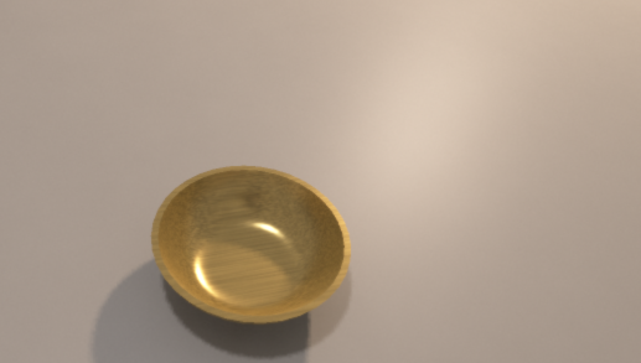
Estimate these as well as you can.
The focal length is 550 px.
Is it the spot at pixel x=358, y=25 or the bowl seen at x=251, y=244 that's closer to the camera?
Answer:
the bowl seen at x=251, y=244
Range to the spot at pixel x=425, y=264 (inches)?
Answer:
11.1 inches
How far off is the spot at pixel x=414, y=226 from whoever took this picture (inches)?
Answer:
11.8 inches
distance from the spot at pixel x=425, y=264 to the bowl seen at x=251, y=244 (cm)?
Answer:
8.9 centimetres
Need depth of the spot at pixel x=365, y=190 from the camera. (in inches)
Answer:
12.3 inches
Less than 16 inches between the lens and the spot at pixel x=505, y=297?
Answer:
yep
